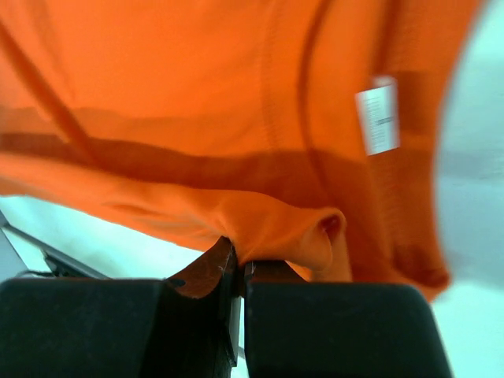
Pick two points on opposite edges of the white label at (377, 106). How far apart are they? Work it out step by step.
Actual size ~ 3.1 cm
Edges: (376, 78), (379, 153)
Size in the image = sqrt((379 - 376)**2 + (153 - 78)**2) = 75 px
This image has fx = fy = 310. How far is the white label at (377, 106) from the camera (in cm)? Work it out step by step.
Distance from the camera = focal length * actual size / size in the image = 310 * 3.1 / 75 = 12.8 cm
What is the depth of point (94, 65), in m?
0.230
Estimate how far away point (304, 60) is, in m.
0.144
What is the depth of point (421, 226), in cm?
15.1
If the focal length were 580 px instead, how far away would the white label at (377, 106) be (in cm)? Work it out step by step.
Distance from the camera = focal length * actual size / size in the image = 580 * 3.1 / 75 = 24.0 cm
